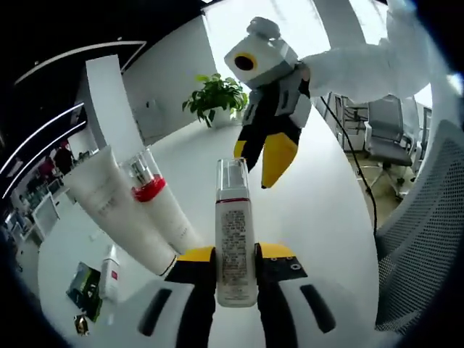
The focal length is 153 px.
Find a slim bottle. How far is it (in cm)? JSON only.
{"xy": [234, 239], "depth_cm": 9.8}
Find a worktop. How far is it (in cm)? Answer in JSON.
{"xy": [319, 210], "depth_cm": 22.0}
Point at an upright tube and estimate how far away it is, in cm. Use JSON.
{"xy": [116, 207], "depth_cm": 10.8}
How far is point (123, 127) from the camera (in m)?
2.15
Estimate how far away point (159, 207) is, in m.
0.15
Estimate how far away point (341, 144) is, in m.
1.68
